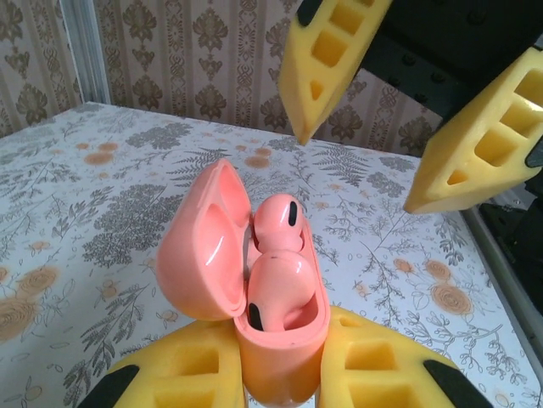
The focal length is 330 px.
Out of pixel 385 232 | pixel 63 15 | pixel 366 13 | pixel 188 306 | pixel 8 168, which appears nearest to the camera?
pixel 188 306

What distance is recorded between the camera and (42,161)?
47.0 cm

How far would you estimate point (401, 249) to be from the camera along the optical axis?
0.39m

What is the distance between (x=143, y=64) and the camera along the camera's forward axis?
67.6 cm

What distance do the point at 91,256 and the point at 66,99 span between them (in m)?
0.48

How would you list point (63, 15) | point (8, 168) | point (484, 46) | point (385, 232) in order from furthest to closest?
point (63, 15), point (8, 168), point (385, 232), point (484, 46)

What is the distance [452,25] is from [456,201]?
0.251 ft

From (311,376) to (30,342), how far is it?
272mm

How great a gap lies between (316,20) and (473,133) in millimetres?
64

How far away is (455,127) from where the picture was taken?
0.411ft

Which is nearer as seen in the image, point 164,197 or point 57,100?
point 164,197

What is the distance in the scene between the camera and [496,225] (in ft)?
1.41

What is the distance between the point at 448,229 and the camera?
1.406ft

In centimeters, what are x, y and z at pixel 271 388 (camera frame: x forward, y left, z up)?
(7.2, 0.1, -4.0)

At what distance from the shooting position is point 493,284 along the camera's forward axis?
352mm

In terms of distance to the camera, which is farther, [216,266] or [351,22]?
[351,22]

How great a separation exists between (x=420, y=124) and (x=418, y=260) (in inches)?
14.41

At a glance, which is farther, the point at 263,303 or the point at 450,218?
the point at 450,218

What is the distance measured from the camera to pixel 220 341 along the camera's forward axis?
0.07 metres

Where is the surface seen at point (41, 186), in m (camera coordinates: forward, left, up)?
(0.420, 0.298, 0.023)

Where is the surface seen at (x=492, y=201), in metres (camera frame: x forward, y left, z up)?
(0.498, -0.332, 0.004)

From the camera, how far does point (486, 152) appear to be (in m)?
0.11

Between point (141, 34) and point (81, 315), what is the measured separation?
1.881 feet
